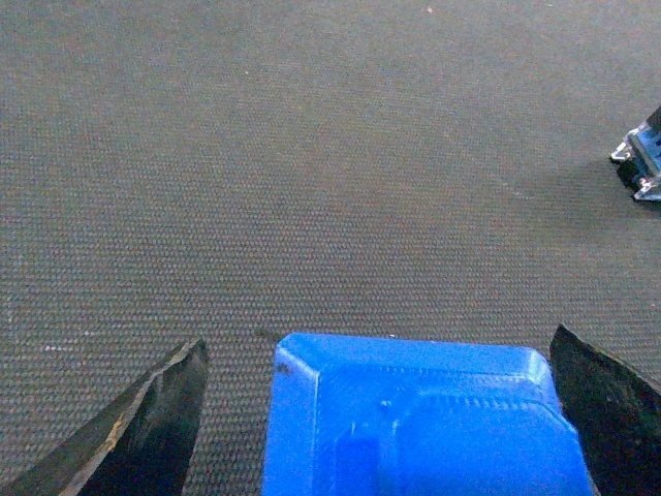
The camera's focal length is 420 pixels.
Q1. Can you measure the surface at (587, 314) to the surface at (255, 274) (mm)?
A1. 124mm

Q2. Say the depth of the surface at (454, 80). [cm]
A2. 23.5cm

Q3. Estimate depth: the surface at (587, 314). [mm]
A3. 157mm

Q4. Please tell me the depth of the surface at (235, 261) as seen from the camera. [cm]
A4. 14.7cm

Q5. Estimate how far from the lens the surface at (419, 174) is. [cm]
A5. 18.6cm

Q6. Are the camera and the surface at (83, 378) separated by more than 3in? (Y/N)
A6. Y

